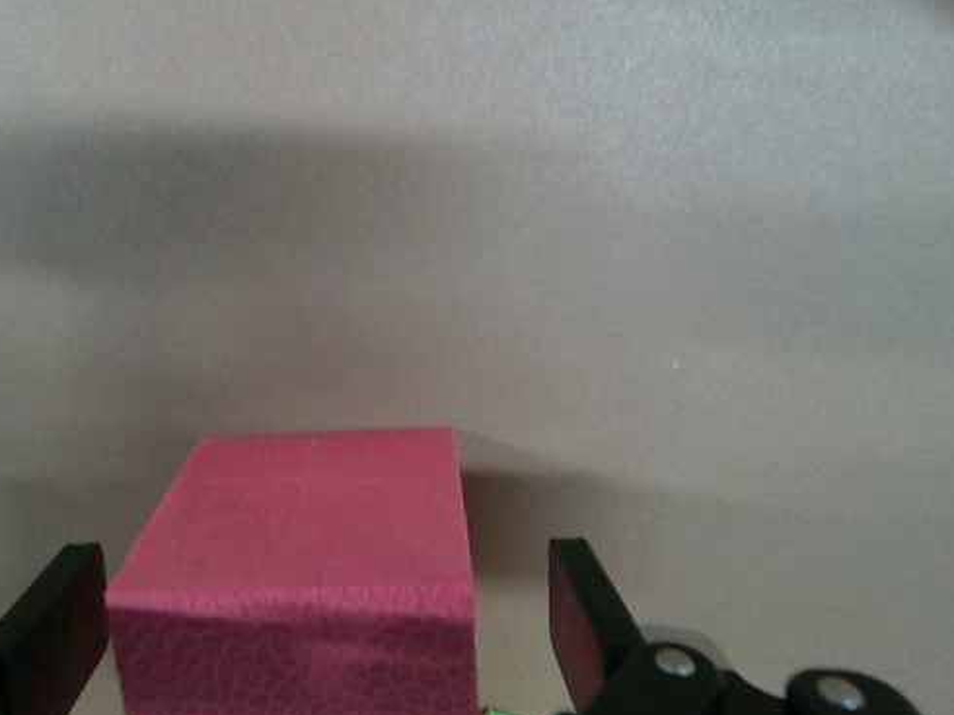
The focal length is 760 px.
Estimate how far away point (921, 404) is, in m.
0.17
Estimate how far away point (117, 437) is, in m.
0.18
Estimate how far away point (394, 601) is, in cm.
11.4
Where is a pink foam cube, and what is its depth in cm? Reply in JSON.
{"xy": [289, 601], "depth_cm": 11.5}
